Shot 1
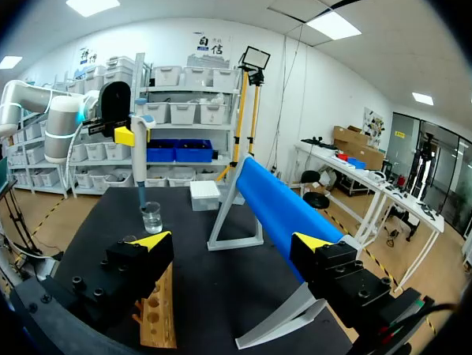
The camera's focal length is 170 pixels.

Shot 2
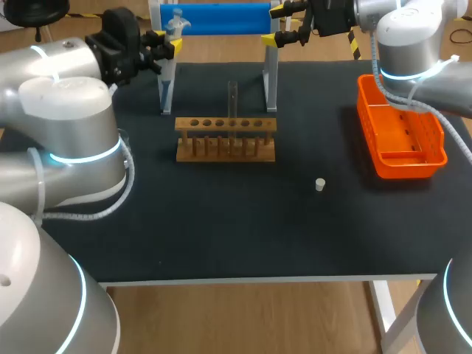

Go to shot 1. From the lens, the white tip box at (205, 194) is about 24 inches away.
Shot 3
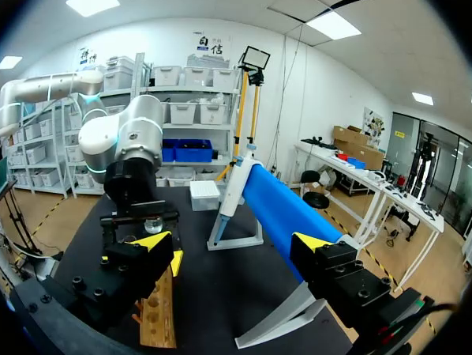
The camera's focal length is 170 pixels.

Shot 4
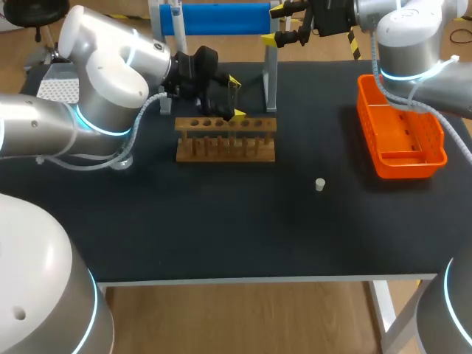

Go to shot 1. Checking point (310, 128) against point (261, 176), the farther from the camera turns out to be point (310, 128).
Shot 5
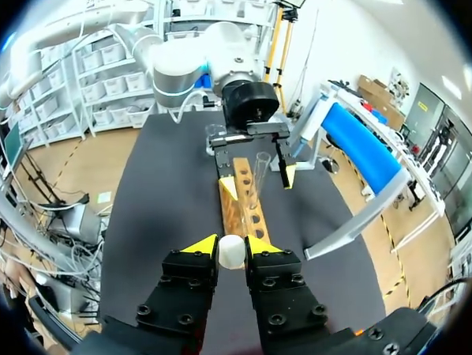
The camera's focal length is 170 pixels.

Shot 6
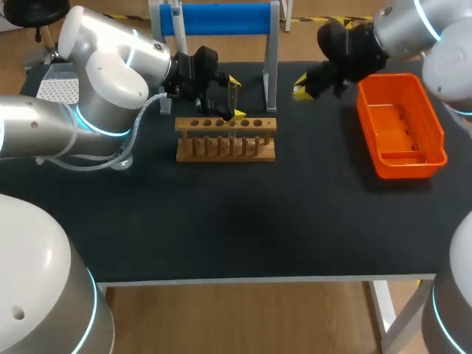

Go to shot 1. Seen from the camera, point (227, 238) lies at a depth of 19 inches.
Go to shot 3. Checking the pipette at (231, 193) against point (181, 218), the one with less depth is the pipette at (231, 193).
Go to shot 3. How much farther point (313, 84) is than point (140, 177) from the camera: 87 inches.
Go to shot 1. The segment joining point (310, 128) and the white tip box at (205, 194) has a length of 107 inches.
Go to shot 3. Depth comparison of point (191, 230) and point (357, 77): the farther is point (357, 77).
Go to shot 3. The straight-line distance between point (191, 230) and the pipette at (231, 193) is 11 inches.
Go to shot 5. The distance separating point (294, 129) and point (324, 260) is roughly 14 inches.
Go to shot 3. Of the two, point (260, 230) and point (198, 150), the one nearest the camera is point (260, 230).
